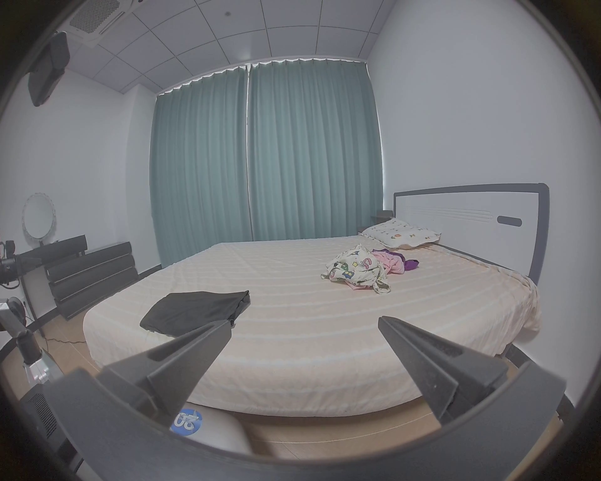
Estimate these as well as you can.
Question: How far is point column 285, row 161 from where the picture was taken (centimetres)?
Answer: approx. 183.3 centimetres

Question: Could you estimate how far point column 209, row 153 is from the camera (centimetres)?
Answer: approx. 179.2 centimetres

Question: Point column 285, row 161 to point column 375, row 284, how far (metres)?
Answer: approx. 1.746 metres

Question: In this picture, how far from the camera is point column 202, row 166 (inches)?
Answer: approx. 72.0 inches

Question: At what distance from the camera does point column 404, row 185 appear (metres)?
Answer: approx. 1.445 metres

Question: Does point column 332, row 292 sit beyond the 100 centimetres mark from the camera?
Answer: no

